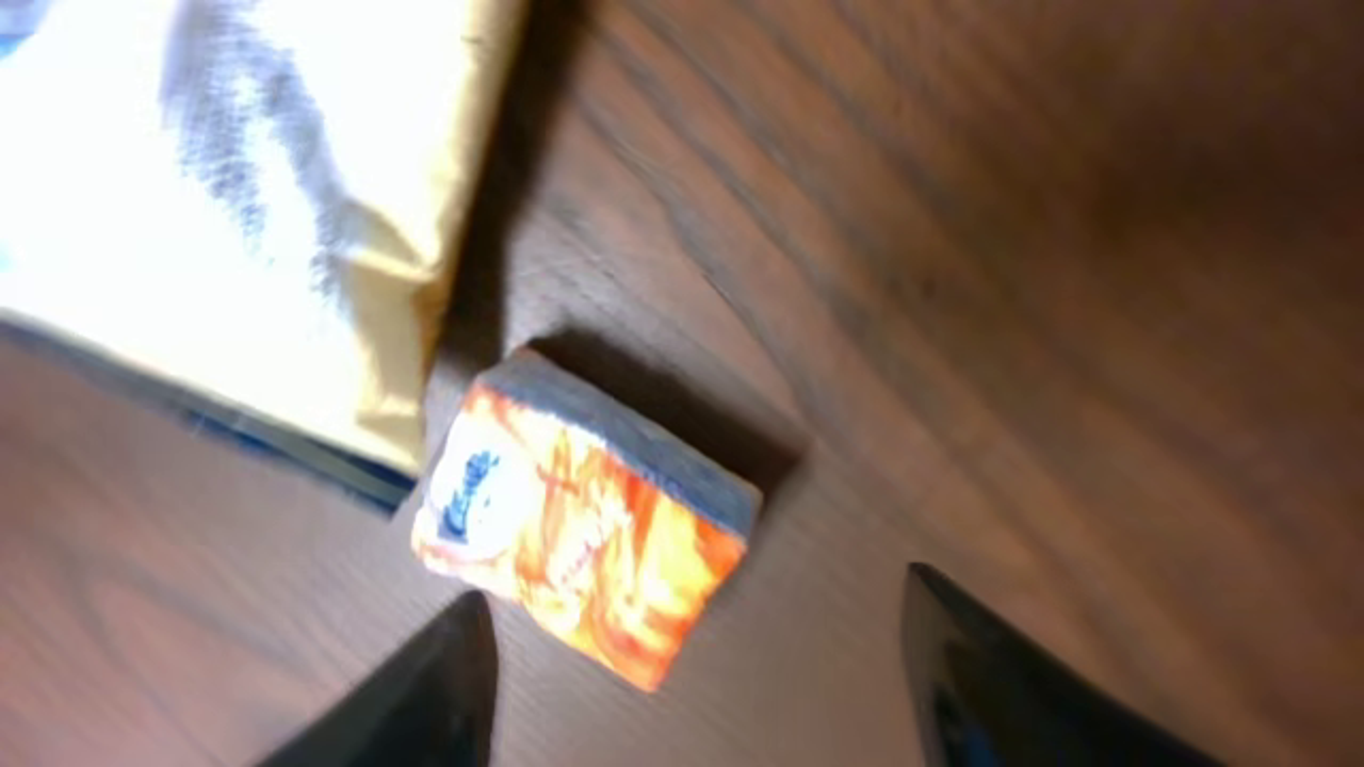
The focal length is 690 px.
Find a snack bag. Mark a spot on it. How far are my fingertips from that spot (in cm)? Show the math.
Where the fingertips would meet: at (674, 634), depth ≈ 9.5 cm
Snack bag: at (585, 518), depth ≈ 15.3 cm
Forward = object depth - fingertip depth = 15.3 - 9.5 = 5.8 cm
Right of the fingertips ≈ -2.0 cm
Down from the fingertips ≈ -0.4 cm
Straight-line distance = sqrt(forward^2 + right^2 + down^2) = sqrt(5.8^2 + (-2.0)^2 + (-0.4)^2) = 6.1 cm
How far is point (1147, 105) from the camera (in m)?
0.133
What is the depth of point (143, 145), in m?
0.123
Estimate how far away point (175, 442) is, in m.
0.215
